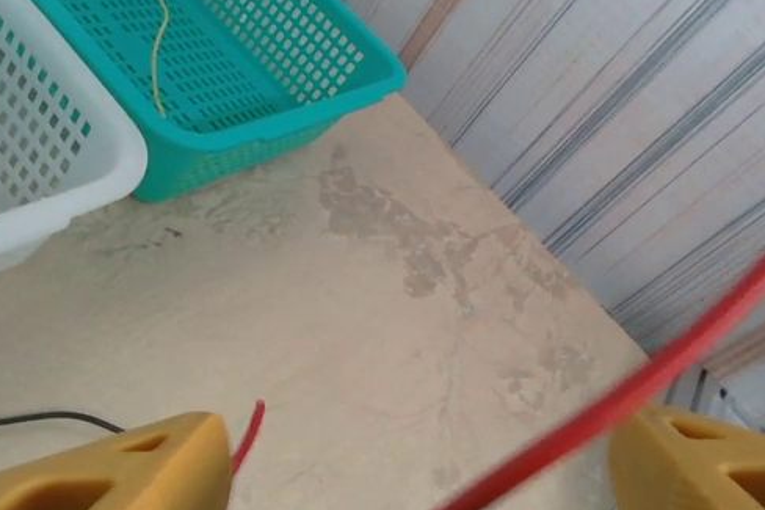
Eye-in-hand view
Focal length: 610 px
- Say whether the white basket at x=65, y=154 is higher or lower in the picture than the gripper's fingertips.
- Higher.
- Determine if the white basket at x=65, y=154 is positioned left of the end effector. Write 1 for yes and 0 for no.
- 1
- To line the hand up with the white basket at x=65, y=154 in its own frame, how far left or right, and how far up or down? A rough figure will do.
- Left by 194 millimeters, down by 48 millimeters.
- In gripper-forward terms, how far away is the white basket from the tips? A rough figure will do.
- 245 millimeters.
